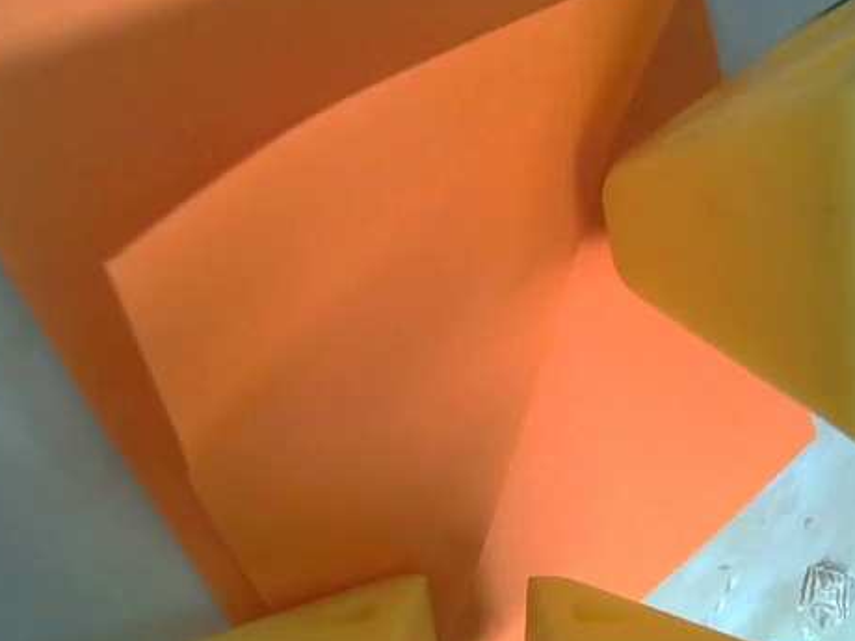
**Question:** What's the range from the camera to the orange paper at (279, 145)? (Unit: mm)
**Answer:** 78 mm

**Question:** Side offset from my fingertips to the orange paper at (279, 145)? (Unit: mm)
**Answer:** Left 21 mm

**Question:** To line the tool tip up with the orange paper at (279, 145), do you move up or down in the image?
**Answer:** Up

